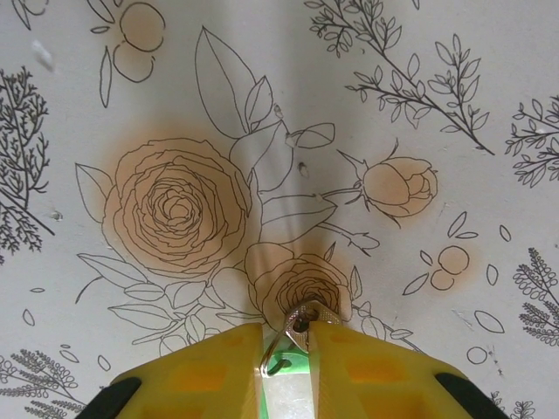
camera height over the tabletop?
It's 8.6 cm up.

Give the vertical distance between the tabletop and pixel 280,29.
It's 0.0 cm up.

